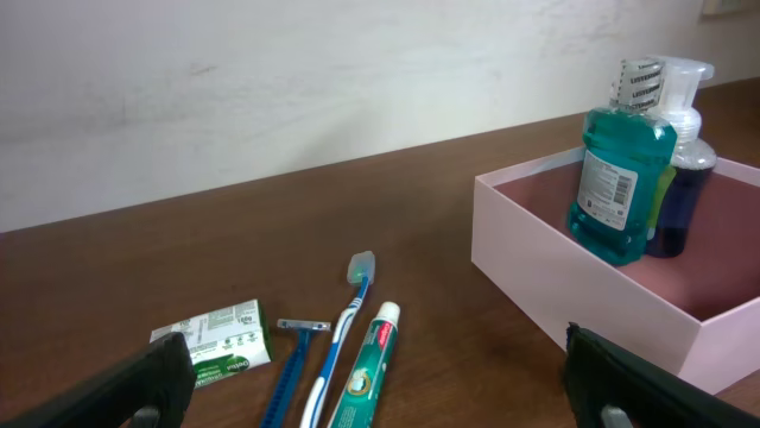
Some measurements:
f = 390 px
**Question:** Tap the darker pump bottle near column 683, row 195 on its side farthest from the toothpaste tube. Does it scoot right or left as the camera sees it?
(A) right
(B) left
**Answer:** (B)

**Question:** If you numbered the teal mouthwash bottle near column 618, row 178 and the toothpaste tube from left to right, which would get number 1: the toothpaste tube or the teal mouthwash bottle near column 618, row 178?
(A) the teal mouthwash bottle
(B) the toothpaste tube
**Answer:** (B)

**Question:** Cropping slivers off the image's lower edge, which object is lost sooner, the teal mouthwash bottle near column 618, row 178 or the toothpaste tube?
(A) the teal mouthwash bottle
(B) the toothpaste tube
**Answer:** (B)

